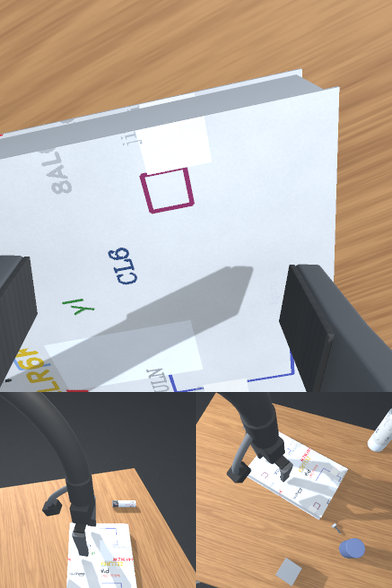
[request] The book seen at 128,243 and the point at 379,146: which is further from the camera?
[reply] the point at 379,146
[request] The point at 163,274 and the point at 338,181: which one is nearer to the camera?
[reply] the point at 163,274
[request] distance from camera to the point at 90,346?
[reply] 14.4 cm
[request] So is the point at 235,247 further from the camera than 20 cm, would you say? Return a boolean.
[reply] false
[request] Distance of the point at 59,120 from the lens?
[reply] 12.5 cm
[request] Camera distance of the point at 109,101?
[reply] 12.4 cm
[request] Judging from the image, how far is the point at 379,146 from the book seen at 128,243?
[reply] 10.5 cm
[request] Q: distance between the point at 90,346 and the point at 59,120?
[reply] 9.2 cm
